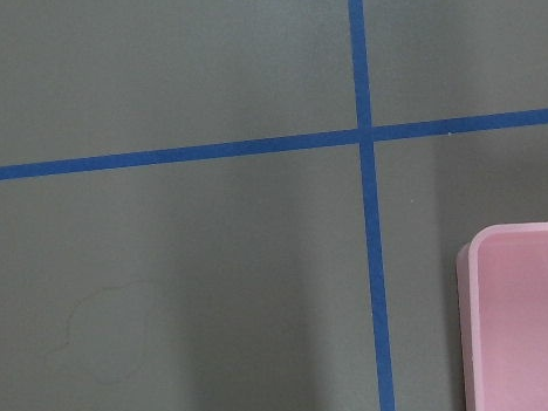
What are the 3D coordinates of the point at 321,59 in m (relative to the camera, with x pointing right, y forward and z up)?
(0.034, 0.388, 0.104)

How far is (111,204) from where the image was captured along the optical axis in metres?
0.408

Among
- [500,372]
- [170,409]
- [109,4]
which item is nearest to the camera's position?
[500,372]

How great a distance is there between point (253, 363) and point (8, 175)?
0.235 metres

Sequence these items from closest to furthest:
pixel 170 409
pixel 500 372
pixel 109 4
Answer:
pixel 500 372 → pixel 170 409 → pixel 109 4

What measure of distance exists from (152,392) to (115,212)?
5.32 inches

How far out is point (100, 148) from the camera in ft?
1.353

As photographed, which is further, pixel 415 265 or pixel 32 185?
pixel 32 185

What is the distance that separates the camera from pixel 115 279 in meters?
0.404

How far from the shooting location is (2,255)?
0.421 meters

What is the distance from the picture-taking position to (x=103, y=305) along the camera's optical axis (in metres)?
0.404

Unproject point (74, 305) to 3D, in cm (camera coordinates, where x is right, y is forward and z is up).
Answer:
(-14.8, 40.8, -7.4)

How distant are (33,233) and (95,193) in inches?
2.27

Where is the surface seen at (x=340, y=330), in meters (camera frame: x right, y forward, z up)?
(0.046, 0.373, -0.088)

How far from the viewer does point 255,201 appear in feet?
1.277

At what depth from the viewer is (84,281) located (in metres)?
0.408

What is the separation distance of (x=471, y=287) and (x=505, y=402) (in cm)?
13.5

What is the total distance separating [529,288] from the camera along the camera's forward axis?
34.9 centimetres

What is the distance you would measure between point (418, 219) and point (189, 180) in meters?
0.166

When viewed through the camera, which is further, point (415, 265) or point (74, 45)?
point (74, 45)

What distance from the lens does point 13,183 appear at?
1.388 ft

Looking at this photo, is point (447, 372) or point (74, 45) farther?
point (74, 45)

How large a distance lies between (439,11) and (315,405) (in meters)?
0.287
